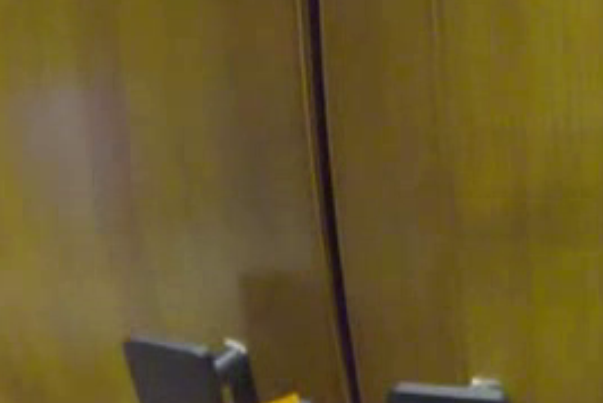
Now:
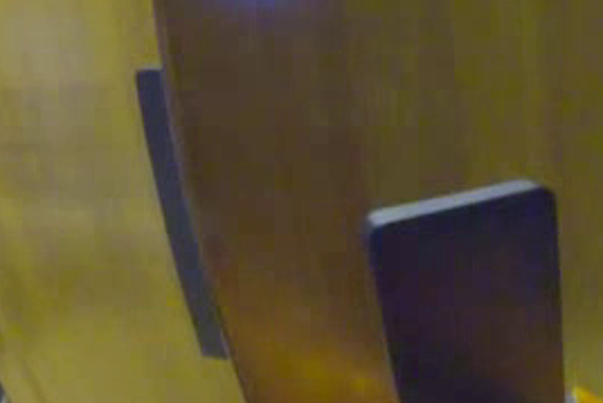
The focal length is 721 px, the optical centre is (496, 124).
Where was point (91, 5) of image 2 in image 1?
[67, 196]
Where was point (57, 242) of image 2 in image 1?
out of view
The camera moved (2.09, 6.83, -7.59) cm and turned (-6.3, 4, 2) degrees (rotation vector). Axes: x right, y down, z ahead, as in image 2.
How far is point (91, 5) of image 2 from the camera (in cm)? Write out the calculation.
In image 1: (67, 196)
Lens distortion: too large to triangulate
Depth ≈ 27.4 cm
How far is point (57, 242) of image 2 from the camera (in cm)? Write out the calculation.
In image 1: out of view, so can't triangulate
Depth ≈ 32.2 cm
